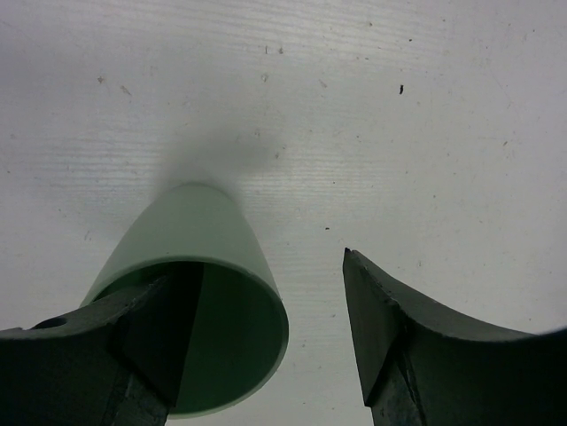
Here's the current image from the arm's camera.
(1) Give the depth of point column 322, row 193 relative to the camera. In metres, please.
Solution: 0.228 m
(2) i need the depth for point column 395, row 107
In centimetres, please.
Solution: 21.4 cm
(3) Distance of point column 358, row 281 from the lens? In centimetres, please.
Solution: 11.9 cm
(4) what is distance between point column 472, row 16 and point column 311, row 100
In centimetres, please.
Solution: 10.6 cm
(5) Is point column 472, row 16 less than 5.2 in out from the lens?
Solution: no
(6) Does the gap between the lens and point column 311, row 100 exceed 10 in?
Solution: no
